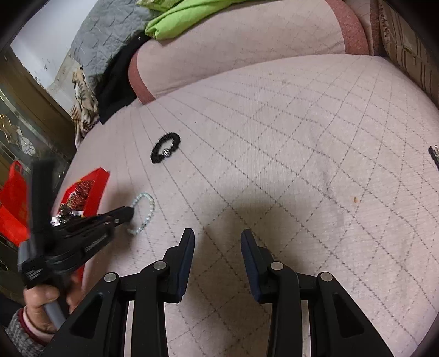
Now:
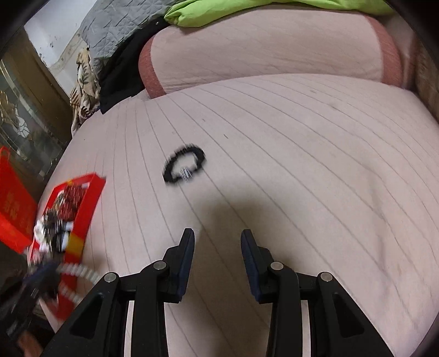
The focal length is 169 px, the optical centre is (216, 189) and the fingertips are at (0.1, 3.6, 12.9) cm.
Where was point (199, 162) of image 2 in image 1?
[176, 144]
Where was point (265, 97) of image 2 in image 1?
[229, 86]
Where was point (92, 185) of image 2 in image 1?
[98, 177]
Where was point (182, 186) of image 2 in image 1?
[164, 162]
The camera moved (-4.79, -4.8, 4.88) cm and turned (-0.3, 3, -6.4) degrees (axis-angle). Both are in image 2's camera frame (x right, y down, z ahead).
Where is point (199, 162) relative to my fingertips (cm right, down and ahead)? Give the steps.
Match in image 1: (176, 144)
Lens distortion: too large to triangulate
Depth by eye ≈ 20.1 cm
Right of the camera = (x − centre x) × depth / focal length = (199 − 216) × 20.1 / 169 = -2.0 cm
Down from the camera = (y − centre y) × depth / focal length = (162 − 189) × 20.1 / 169 = -3.2 cm
From the fingertips = (right, down, depth) − fingertips = (-2.0, -3.2, 20.1) − (0.1, 3.6, 12.9) = (-2.1, -6.8, 7.2) cm
Would the fingertips close on that exact spot? no
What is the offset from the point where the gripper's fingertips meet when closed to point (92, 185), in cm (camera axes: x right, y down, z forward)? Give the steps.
Match in image 1: (98, 177)
Lens distortion: too large to triangulate
Depth by eye ≈ 22.8 cm
Right of the camera ≈ -21.0 cm
Down from the camera ≈ -0.8 cm
From the fingertips = (right, down, depth) − fingertips = (-21.0, -0.8, 22.8) − (0.1, 3.6, 12.9) = (-21.1, -4.4, 9.9) cm
Would the fingertips close on that exact spot? no
